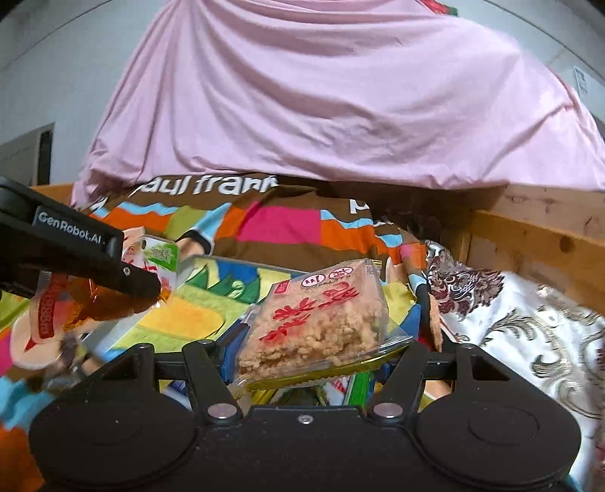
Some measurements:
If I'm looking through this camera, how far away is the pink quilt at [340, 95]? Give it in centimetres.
53.5 centimetres
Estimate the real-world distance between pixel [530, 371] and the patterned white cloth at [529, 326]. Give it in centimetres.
5.6 centimetres
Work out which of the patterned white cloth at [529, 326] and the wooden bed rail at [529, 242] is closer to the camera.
the patterned white cloth
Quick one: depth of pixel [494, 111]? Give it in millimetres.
438 millimetres
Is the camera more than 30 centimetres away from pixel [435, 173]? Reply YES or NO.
YES
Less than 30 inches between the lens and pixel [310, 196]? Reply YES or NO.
YES
